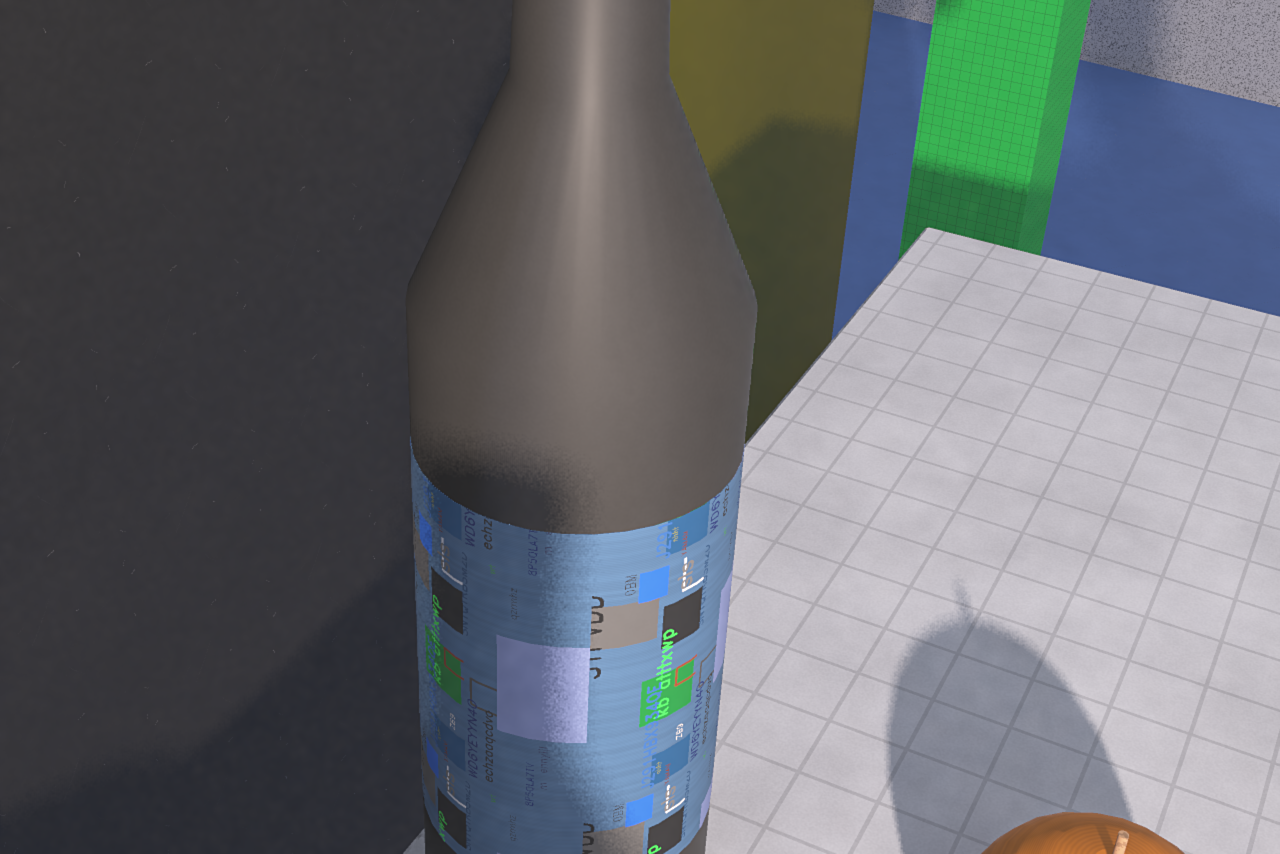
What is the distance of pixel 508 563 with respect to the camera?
362 millimetres

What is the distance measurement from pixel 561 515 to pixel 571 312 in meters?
0.05

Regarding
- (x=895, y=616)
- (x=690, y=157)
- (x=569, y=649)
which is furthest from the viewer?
(x=895, y=616)

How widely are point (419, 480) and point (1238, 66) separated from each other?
9.745 ft

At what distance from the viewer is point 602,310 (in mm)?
333

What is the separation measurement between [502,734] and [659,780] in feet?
0.14

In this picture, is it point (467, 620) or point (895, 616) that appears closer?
point (467, 620)

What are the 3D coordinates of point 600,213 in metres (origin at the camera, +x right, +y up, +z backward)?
(-0.008, 0.042, -0.329)

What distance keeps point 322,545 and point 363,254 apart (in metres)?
0.14

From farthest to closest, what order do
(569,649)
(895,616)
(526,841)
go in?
(895,616) > (526,841) > (569,649)

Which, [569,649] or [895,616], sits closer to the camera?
[569,649]

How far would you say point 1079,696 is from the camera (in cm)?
54.3

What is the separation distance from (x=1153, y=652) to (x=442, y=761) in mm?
266

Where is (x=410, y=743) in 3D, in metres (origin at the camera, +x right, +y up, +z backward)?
(-0.127, -0.175, -0.938)

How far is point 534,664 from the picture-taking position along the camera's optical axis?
1.233 ft

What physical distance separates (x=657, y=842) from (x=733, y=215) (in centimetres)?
139.0

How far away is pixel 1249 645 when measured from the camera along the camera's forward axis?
1.863 feet

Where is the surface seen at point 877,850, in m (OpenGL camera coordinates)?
(0.068, -0.121, -0.485)

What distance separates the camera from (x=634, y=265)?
33.3 cm

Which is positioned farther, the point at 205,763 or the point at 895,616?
the point at 205,763

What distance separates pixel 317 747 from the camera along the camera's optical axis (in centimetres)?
84.2

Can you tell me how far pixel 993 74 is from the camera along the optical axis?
1469 millimetres

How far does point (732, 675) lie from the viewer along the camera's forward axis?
544 millimetres
